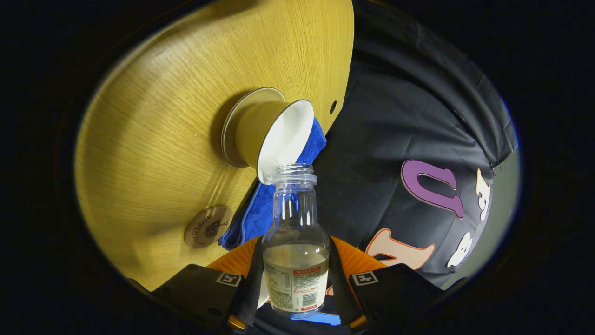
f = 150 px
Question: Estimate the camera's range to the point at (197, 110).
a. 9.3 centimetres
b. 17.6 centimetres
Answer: a

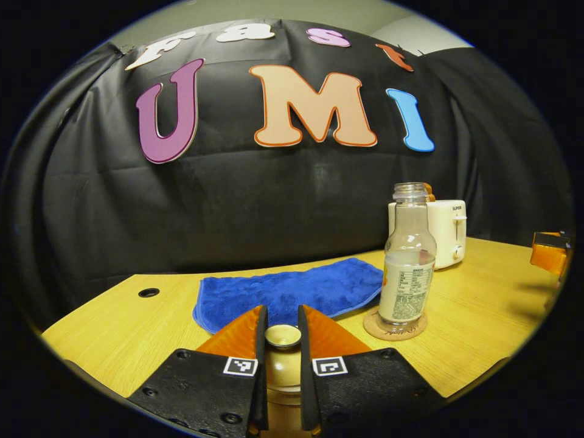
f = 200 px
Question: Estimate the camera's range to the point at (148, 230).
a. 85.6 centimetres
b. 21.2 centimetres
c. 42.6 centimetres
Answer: c

